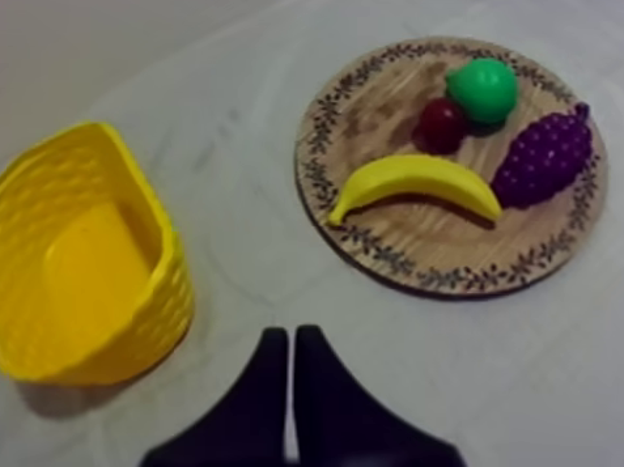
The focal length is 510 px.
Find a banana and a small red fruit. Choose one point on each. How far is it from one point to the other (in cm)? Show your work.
Banana: at (404, 174), depth ≈ 43.8 cm
Small red fruit: at (441, 130), depth ≈ 45.4 cm
Difference across the image ≈ 6.1 cm
Depth difference = 45.4 - 43.8 = 1.6 cm
Distance = sqrt(difference across the image^2 + depth difference^2) = sqrt(6.1^2 + 1.6^2) = 6.3 cm
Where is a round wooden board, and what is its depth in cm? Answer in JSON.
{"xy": [417, 245], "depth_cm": 43.5}
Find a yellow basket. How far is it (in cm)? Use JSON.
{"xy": [79, 267], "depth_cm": 50.5}
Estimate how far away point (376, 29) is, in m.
0.589
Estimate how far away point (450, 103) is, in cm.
45.2
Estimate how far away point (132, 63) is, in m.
0.637
